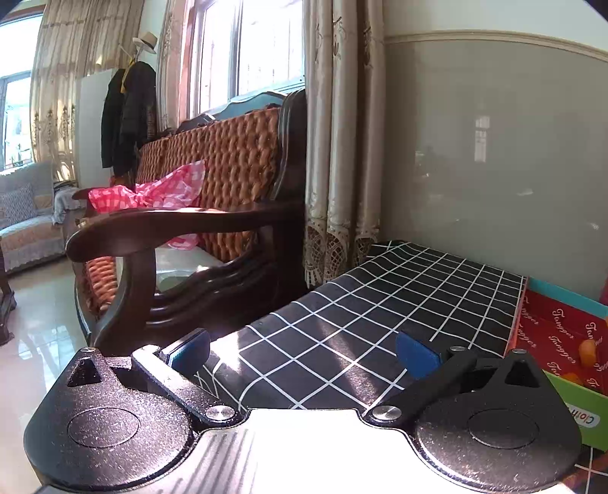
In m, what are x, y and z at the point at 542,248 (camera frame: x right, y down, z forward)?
(0.503, -0.029, 0.437)

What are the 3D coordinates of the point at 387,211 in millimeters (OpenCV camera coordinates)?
(214, -129, 696)

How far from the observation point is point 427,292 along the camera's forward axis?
0.41 meters

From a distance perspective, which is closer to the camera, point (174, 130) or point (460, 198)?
point (460, 198)

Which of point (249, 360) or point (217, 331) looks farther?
point (217, 331)

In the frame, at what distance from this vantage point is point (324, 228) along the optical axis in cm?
64.9

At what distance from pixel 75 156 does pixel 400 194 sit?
10.122ft

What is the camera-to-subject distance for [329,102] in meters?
0.56

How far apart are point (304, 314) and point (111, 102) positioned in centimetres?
223.1

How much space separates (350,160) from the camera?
0.58 m

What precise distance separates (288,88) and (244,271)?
63.6 cm

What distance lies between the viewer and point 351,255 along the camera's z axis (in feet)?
2.19

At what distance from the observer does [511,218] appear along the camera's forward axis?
479mm

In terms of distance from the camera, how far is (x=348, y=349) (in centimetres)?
28.3

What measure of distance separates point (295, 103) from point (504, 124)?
0.52 metres

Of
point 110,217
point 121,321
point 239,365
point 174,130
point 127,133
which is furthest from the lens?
point 127,133

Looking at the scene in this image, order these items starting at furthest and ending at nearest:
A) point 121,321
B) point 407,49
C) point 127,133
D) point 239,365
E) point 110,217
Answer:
1. point 127,133
2. point 407,49
3. point 121,321
4. point 110,217
5. point 239,365

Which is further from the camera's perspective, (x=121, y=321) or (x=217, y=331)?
(x=217, y=331)

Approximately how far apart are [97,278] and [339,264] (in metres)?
0.64

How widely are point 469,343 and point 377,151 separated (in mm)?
465

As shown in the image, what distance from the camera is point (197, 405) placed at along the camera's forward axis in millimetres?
62

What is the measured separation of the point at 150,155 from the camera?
150.1 cm

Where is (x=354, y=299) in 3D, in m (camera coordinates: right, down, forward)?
(0.070, 0.051, 0.382)
